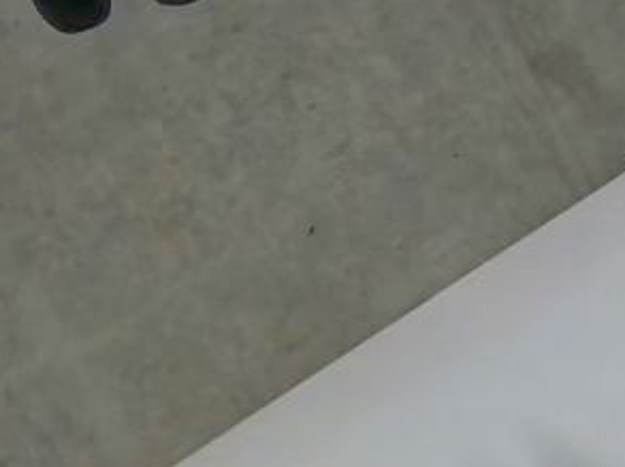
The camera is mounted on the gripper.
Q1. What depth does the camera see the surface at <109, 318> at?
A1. It's about 664 millimeters away.

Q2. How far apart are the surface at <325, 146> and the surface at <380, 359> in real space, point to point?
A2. Best guess: 175 millimeters.

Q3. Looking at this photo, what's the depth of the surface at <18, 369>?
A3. The depth is 662 millimeters.

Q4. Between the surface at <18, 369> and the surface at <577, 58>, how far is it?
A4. Close to 503 millimeters.

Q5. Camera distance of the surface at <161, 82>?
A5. Approximately 652 millimeters.

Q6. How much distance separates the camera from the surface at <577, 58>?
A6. 675 millimeters, roughly.

